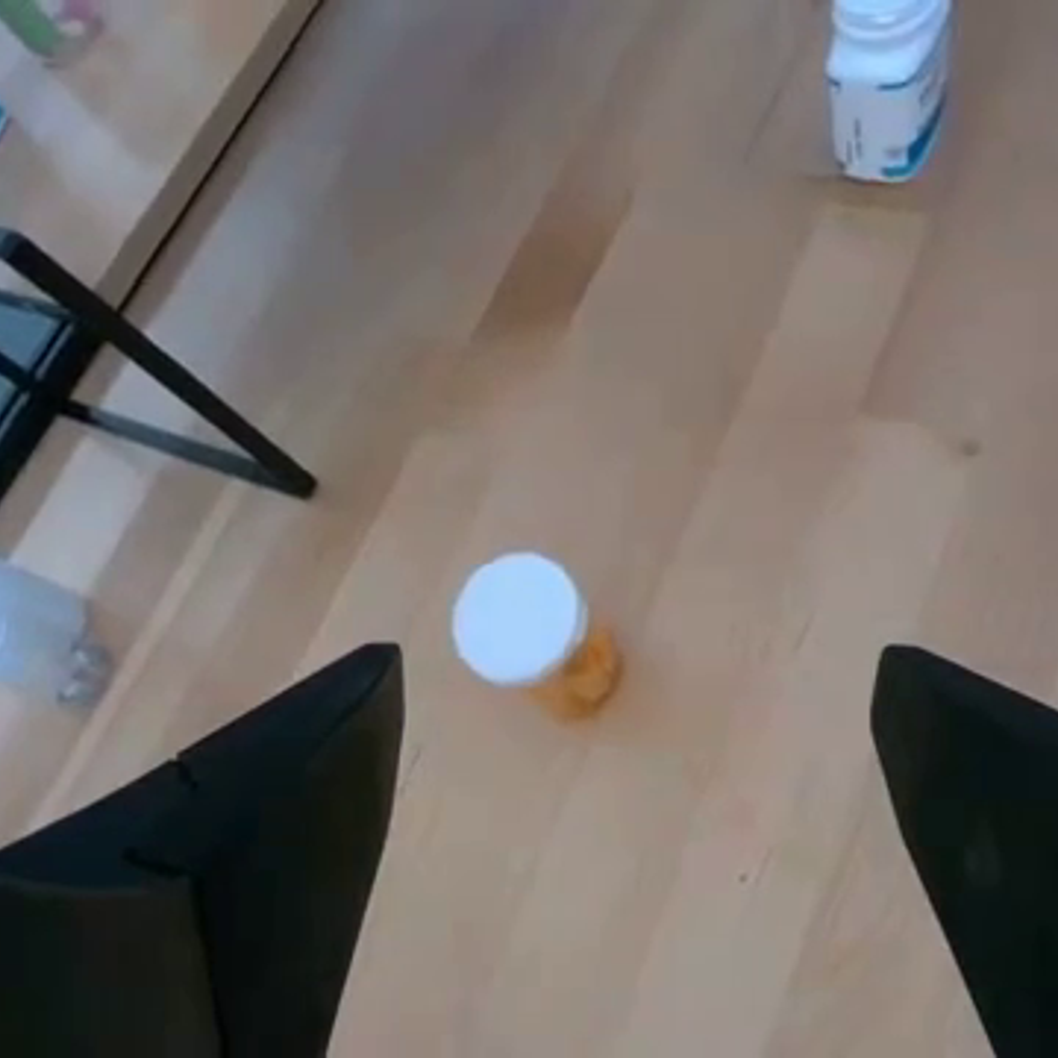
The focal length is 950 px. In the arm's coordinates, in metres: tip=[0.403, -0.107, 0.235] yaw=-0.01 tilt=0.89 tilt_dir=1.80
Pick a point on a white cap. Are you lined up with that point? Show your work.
White cap: at (527, 624)
Where the gripper would land, going straight down: (792, 939)
Error right in the picture ≈ -0.070 m
Error up in the picture ≈ 0.093 m
Picture right, in the arm's axes = (cos(yaw), sin(yaw)) = (cos(-0.01), sin(-0.01)) = (1.000, -0.010)
Picture up, in the arm's axes = (-sin(yaw), cos(yaw)) = (0.010, 1.000)
Move = error right × picture right + error up × picture up = -0.070 × (1.000, -0.010) + 0.093 × (0.010, 1.000) = (-0.069, 0.094) m
Goal = tip + move = (0.403, -0.107) + (-0.069, 0.094) = (0.334, -0.013) m
Distance to move = √((-0.069)² + 0.094²) = 0.117 m
Lined up (within 0.02 m)? 0.117 ≥ 0.02, so no
